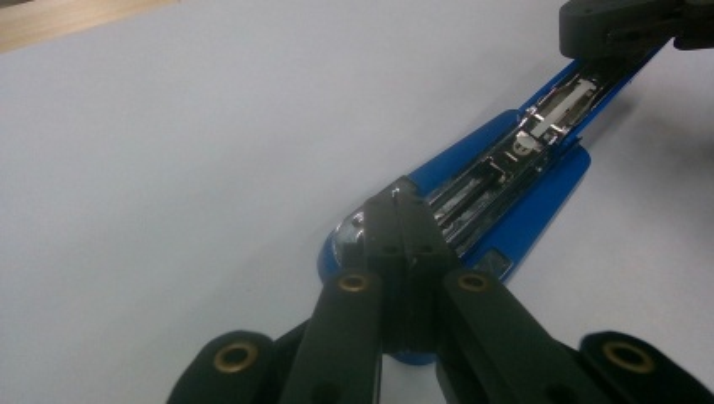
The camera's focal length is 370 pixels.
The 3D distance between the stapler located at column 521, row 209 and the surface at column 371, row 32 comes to 15.8 cm.
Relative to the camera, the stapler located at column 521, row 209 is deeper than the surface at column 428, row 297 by 7.0 cm.
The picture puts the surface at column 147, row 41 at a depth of 21.6 cm.
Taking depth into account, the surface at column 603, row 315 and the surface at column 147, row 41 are 27.0 cm apart.
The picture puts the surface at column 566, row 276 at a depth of 14.5 cm.
